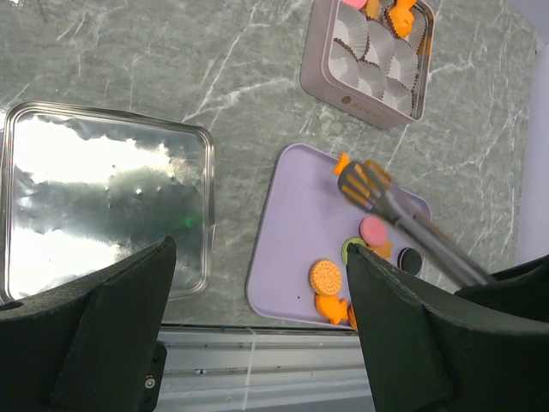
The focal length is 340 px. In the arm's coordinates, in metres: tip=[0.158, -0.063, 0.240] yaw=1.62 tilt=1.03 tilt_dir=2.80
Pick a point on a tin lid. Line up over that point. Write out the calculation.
Tin lid: pixel (99, 182)
Going straight down, the gripper lands at: (151, 230)
Gap right in the image ≈ -0.049 m
Gap up in the image ≈ 0.047 m
Image right, in the arm's axes = (cos(yaw), sin(yaw)) = (cos(1.62), sin(1.62)) = (-0.049, 0.999)
Image up, in the arm's axes = (-sin(yaw), cos(yaw)) = (-0.999, -0.049)
Move = gap right × image right + gap up × image up = -0.049 × (-0.049, 0.999) + 0.047 × (-0.999, -0.049) = (-0.045, -0.051) m
Goal = tip + move = (0.158, -0.063) + (-0.045, -0.051) = (0.113, -0.114) m
Length of the move = √((-0.045)² + (-0.051)²) = 0.068 m
Lined up already (within 0.02 m)? 0.068 ≥ 0.02, so no
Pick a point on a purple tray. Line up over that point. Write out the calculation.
Purple tray: pixel (310, 221)
Going straight down, the gripper lands at: (151, 230)
Gap right in the image ≈ 0.201 m
Gap up in the image ≈ 0.011 m
Image right, in the arm's axes = (cos(yaw), sin(yaw)) = (cos(1.62), sin(1.62)) = (-0.049, 0.999)
Image up, in the arm's axes = (-sin(yaw), cos(yaw)) = (-0.999, -0.049)
Move = gap right × image right + gap up × image up = 0.201 × (-0.049, 0.999) + 0.011 × (-0.999, -0.049) = (-0.021, 0.200) m
Goal = tip + move = (0.158, -0.063) + (-0.021, 0.200) = (0.137, 0.137) m
Length of the move = √((-0.021)² + 0.200²) = 0.201 m
Lined up already (within 0.02 m)? 0.201 ≥ 0.02, so no
